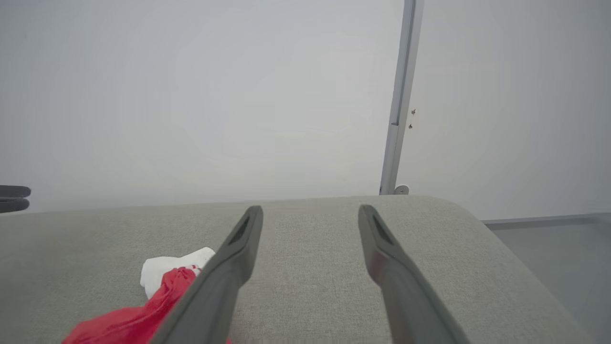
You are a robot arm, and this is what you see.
Question: Depth estimate for the pale wall at (x=190, y=95), please.
A. 113 centimeters B. 539 centimeters C. 52 centimeters D. 247 centimeters
Answer: C. 52 centimeters

Question: What's the depth of the surface at (x=218, y=84) in this frame?
A. 276 centimeters B. 90 centimeters C. 51 centimeters D. 158 centimeters
Answer: C. 51 centimeters

Question: Identify whichever of the surface at (x=75, y=233) and the surface at (x=541, y=298) lies farther from the camera.
A. the surface at (x=75, y=233) B. the surface at (x=541, y=298)
Answer: A. the surface at (x=75, y=233)

Question: What distance is there between the surface at (x=541, y=298) and the pale wall at (x=190, y=95)?
A. 16 centimeters B. 42 centimeters C. 26 centimeters D. 70 centimeters
Answer: D. 70 centimeters

Question: What's the range from the camera to the surface at (x=211, y=105)?
A. 8 centimeters B. 53 centimeters C. 28 centimeters D. 15 centimeters
Answer: B. 53 centimeters

